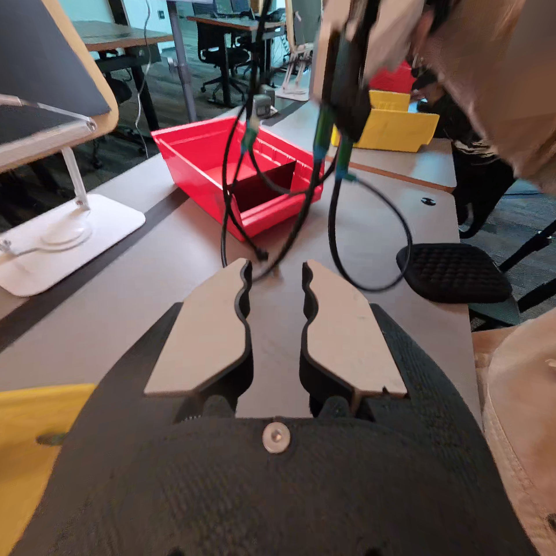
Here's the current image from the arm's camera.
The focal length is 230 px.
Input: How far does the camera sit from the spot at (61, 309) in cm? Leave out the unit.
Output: 33
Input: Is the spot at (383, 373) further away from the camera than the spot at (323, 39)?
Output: No
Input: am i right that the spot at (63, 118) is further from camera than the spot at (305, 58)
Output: No
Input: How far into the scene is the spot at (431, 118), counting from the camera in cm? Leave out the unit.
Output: 63
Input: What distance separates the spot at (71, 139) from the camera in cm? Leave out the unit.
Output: 32
